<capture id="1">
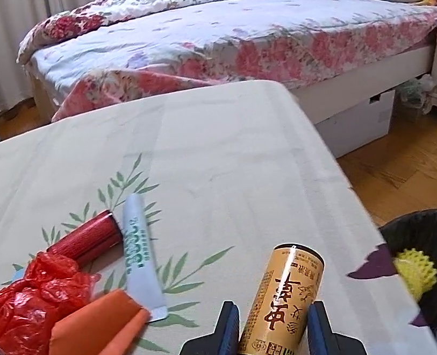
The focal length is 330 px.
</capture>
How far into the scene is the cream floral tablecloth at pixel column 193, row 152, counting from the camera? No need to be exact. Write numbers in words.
two hundred ninety-nine millimetres
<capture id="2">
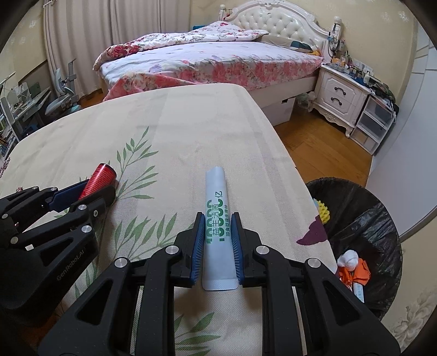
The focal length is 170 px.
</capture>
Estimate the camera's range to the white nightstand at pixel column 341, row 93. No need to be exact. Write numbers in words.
one thousand one hundred sixteen millimetres
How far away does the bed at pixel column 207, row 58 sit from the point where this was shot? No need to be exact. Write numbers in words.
five hundred seventy-eight millimetres
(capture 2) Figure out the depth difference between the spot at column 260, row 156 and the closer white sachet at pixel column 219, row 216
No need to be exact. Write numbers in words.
fifty-six millimetres
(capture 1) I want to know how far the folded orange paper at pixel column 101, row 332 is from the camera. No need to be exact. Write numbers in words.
one hundred fifty-two millimetres
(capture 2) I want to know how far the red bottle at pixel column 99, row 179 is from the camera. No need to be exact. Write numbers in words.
one hundred twenty-nine millimetres
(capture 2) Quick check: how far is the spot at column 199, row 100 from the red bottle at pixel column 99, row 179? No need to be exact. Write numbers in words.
one hundred ninety-four millimetres
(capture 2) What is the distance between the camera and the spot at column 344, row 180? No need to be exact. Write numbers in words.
two hundred forty-seven millimetres
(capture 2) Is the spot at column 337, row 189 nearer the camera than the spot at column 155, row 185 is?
no
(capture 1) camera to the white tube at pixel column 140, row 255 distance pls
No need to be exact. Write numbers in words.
one hundred ninety-seven millimetres
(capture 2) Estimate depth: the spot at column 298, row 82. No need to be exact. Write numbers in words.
one thousand one hundred two millimetres
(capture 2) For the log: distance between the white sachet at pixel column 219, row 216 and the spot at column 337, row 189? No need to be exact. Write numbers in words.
two hundred fifty-two millimetres
